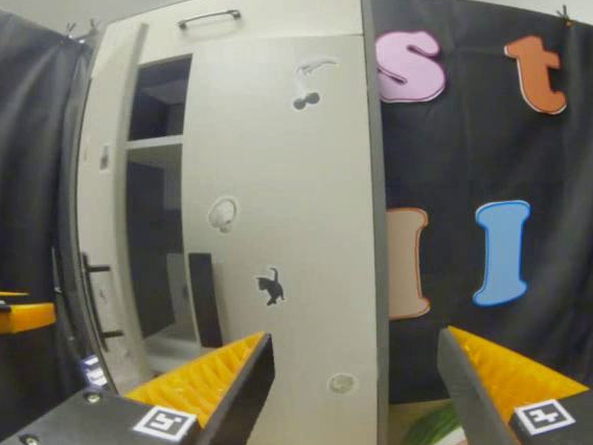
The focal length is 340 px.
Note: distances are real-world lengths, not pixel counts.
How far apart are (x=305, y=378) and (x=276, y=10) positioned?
658 millimetres

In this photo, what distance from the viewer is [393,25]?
0.744 metres

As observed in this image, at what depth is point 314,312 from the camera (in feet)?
1.480

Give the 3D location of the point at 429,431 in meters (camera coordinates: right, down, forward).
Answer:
(0.265, 0.541, 0.570)

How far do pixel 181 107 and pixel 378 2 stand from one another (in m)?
0.649

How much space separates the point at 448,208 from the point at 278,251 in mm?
505

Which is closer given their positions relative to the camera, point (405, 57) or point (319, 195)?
point (319, 195)

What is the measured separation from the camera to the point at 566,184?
0.696 m

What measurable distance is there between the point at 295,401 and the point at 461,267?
0.556 metres

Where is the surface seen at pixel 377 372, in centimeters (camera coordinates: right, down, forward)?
(10.9, 25.3, 44.1)

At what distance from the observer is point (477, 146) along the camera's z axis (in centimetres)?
73.1

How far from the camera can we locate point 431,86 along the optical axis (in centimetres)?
73.4

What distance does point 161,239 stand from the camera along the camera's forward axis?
784 mm

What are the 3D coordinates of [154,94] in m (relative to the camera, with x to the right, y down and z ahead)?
(-0.339, -0.318, 0.672)

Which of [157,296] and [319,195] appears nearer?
[319,195]

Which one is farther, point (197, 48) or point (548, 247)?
point (548, 247)

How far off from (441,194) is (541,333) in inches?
22.76

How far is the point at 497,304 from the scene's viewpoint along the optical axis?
2.500 feet

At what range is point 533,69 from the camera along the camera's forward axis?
678 mm

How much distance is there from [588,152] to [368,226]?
784 mm

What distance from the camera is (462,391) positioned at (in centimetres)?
9.8
